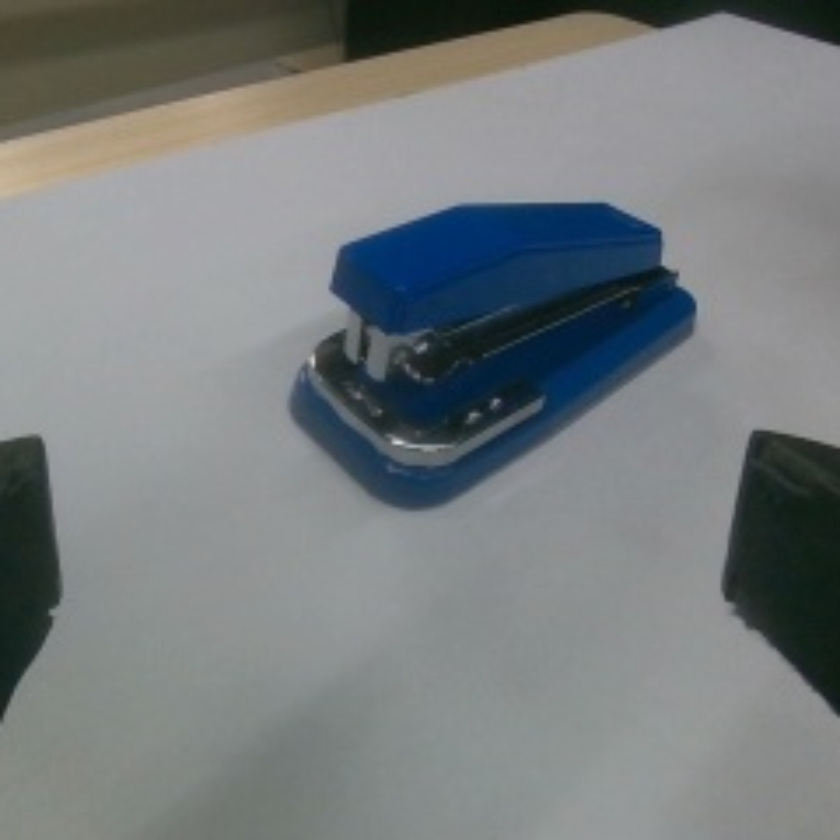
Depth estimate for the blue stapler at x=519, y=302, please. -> about 0.196 metres
